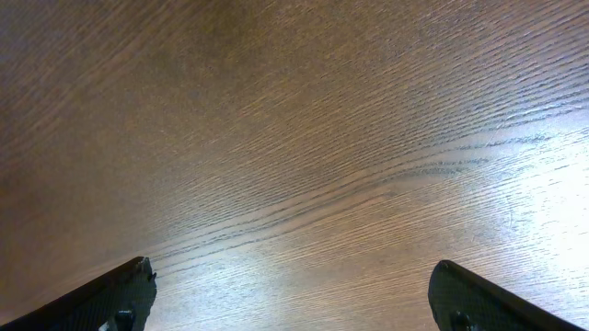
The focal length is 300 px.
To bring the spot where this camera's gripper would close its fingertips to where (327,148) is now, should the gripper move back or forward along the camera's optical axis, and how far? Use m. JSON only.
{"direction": "forward", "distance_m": 0.117}

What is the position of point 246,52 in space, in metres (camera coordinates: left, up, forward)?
(0.030, 0.073, 0.196)

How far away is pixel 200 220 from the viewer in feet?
0.868

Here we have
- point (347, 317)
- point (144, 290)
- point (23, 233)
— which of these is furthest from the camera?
point (23, 233)

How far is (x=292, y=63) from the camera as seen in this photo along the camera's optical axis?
0.193m

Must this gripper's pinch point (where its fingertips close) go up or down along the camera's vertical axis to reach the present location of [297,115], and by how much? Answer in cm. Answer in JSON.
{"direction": "up", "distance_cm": 6.9}

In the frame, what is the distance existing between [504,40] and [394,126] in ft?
0.243

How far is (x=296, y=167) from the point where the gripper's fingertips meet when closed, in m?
0.132

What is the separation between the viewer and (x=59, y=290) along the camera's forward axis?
1.181 feet

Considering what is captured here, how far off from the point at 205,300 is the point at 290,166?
185 mm

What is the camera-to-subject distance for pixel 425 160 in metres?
0.200

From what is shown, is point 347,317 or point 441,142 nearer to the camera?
point 441,142

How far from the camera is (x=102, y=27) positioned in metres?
0.210

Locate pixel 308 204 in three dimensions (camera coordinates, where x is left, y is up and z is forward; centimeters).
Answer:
(-1.3, -3.1, 23.4)

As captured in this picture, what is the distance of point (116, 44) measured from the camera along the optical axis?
0.699 feet

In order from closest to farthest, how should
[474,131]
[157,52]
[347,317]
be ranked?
[474,131]
[157,52]
[347,317]

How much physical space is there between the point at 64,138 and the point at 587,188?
394 mm

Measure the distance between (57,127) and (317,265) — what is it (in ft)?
0.834

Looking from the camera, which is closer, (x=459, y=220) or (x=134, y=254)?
(x=459, y=220)

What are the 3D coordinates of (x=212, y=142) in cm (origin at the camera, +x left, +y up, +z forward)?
(6.1, 1.6, 22.9)

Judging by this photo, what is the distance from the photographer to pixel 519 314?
6.1cm

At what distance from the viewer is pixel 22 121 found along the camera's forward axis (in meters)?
0.262

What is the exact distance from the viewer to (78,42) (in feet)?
0.718

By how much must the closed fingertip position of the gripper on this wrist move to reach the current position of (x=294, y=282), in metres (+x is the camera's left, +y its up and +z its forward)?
(-0.002, -0.073, 0.177)

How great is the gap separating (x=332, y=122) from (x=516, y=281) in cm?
18.5

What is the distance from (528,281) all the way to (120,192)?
344 mm

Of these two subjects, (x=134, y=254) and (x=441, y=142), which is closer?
(x=441, y=142)
